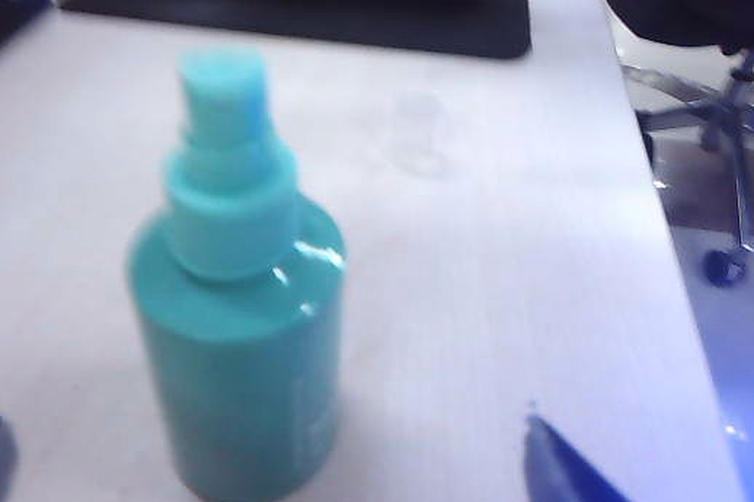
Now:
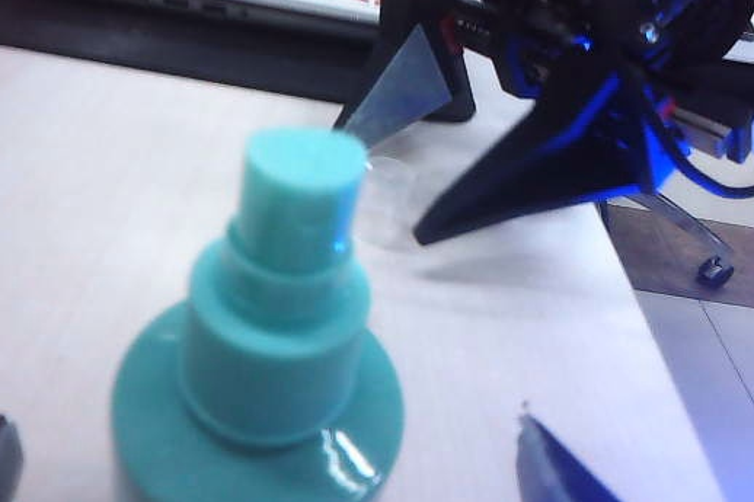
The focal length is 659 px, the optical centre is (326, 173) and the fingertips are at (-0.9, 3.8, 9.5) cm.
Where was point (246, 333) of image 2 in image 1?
[195, 197]
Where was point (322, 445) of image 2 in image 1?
[272, 284]
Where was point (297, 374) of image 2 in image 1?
[236, 224]
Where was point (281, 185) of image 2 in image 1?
[199, 87]
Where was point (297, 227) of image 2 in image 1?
[211, 114]
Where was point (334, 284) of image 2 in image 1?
[253, 157]
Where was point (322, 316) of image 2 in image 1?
[250, 182]
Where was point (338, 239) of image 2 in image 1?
[251, 126]
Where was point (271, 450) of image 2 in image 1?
[232, 285]
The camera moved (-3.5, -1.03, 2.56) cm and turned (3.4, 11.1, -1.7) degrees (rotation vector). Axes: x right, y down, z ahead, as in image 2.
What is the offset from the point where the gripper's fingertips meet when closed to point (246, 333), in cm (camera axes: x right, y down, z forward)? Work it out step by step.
Same point in image 1: (195, 197)
Lens distortion: small
Without the rotation = (195, 197) rotated by (-3.4, -11.1, 1.7) degrees = (53, 233)
Parallax in x = 53 - 246 = -193 px
Pixels from centre = 53 - 326 = -273 px
Depth = (focal length * move right - pixels from centre * move ahead) / parallax = (659 * (-3.5) - (-273) * 2.56) / (-193) = (-2306.5 - (-698.88)) / (-193) = -1607.62 / (-193) = 8.3 cm
Right of the camera = (x - centre x) * depth / focal length = (246 - 326) * 8.3 / 659 = -1.0 cm
Down from the camera = (y - centre y) * depth / focal length = (333 - 173) * 8.3 / 659 = 2.0 cm
Offset = (right, down, depth) - fingertips = (-1.0, 2.0, 8.3) - (-0.9, 3.8, 9.5) = (-0.1, -1.8, -1.2) cm
Between the fingers? no
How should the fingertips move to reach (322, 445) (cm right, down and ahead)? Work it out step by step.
Same point in image 1: (272, 284)
Lens distortion: small
Without the rotation = (272, 284) rotated by (-3.4, -11.1, 1.7) degrees = (134, 326)
Parallax in x = 134 - 322 = -188 px
Pixels from centre = 134 - 326 = -192 px
Depth = (focal length * move right - pixels from centre * move ahead) / parallax = (659 * (-3.5) - (-192) * 2.56) / (-188) = (-2306.5 - (-491.52)) / (-188) = -1814.98 / (-188) = 9.7 cm
Right of the camera = (x - centre x) * depth / focal length = (322 - 326) * 9.7 / 659 = -0.1 cm
Down from the camera = (y - centre y) * depth / focal length = (445 - 173) * 9.7 / 659 = 4.0 cm
Offset = (right, down, depth) - fingertips = (-0.1, 4.0, 9.7) - (-0.9, 3.8, 9.5) = (0.8, 0.2, 0.2) cm
Between the fingers? yes
